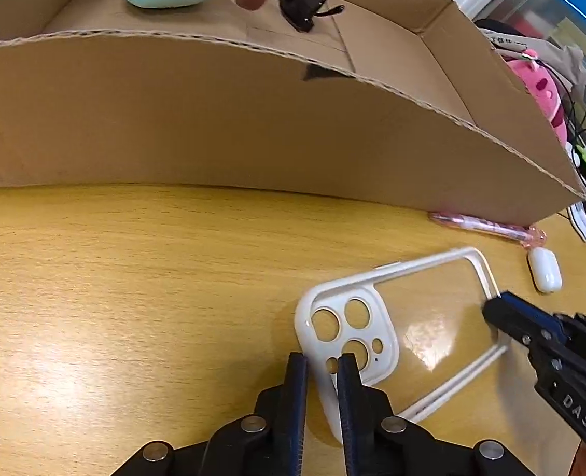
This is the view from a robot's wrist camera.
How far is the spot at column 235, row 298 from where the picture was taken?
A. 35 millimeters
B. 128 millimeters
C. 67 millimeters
B.
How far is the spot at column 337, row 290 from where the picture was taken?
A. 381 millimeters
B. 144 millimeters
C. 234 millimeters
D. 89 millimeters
B.
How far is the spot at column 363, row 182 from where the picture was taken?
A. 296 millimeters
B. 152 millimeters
B.
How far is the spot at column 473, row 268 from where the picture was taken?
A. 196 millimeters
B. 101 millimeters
A.
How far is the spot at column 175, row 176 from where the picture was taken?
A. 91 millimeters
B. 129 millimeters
B.
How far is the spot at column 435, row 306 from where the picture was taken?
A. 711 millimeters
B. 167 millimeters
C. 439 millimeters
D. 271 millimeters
B.
